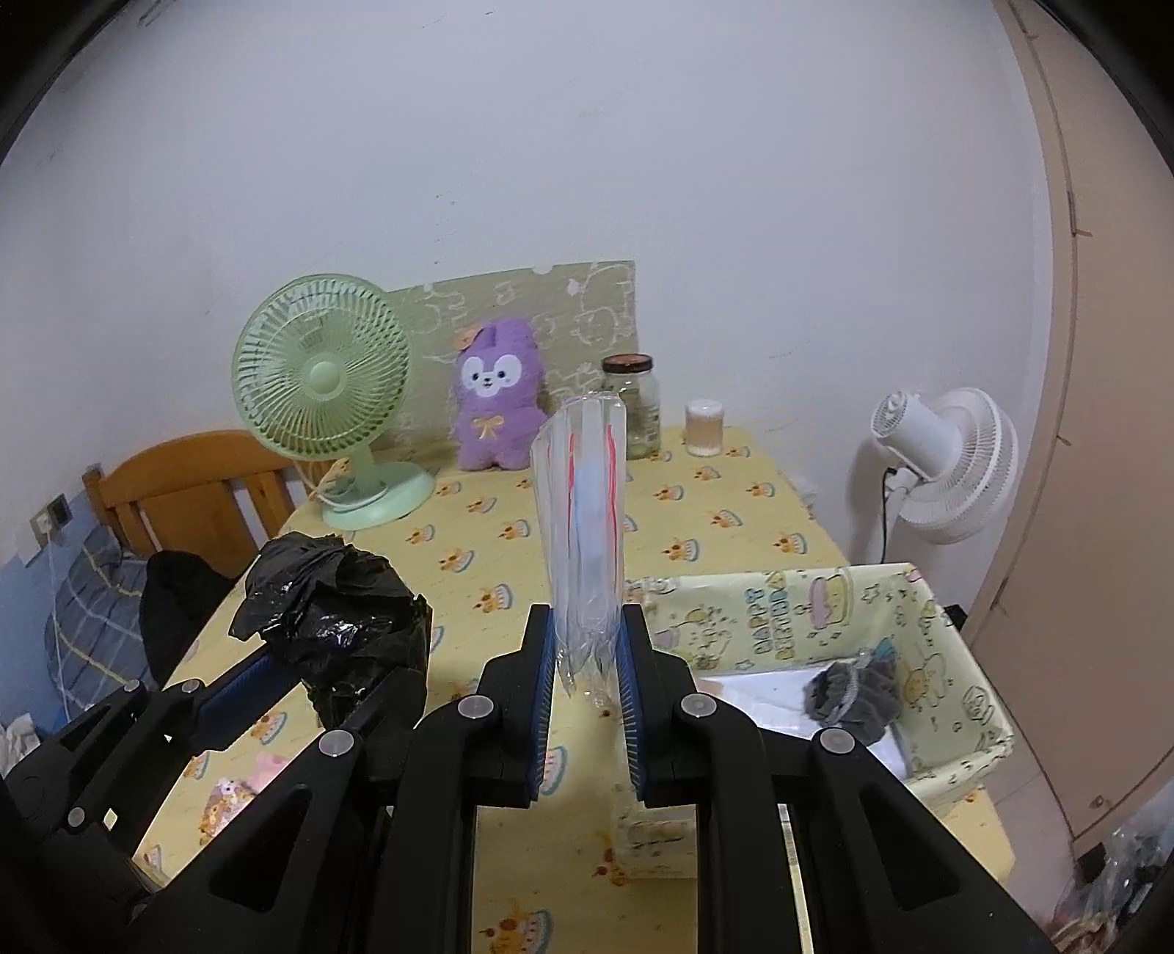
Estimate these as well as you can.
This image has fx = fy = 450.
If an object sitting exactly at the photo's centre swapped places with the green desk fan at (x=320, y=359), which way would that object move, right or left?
left
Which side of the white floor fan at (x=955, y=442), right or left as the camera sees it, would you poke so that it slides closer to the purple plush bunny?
right
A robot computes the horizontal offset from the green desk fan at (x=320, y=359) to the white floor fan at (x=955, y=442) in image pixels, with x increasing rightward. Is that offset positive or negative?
positive
